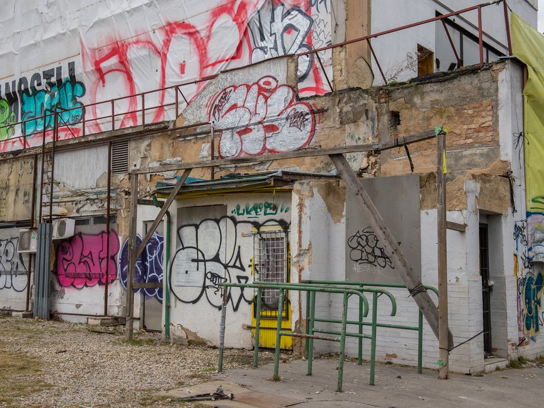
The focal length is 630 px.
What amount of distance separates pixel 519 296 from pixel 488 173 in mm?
1956

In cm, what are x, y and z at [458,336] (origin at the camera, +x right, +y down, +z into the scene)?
(252, 179, 855)

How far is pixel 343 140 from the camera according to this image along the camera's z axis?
11.5 meters

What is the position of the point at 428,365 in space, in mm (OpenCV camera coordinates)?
(2184, 2250, 8813)

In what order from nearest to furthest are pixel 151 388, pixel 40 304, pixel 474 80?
pixel 151 388 < pixel 474 80 < pixel 40 304

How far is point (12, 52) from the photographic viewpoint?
2149 centimetres

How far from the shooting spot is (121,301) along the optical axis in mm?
14251

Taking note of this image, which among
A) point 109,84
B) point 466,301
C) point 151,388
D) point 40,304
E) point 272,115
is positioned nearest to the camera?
point 151,388

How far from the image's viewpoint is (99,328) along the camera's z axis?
45.0ft

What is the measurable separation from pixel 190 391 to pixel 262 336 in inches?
130

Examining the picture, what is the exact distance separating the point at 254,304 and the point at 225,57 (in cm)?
752

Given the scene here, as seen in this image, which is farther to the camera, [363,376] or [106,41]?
[106,41]

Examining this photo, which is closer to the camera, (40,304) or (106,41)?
(40,304)

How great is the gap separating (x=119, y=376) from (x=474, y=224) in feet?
17.0

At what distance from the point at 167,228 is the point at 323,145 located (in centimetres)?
329

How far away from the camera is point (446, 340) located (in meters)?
7.80

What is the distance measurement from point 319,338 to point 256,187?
3687mm

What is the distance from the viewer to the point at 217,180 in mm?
10480

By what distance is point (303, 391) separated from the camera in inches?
282

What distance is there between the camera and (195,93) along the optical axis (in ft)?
53.7

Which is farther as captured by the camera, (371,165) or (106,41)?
(106,41)

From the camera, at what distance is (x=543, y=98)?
10532mm

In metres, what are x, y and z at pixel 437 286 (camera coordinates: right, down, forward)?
(2.27, 1.13, 8.67)
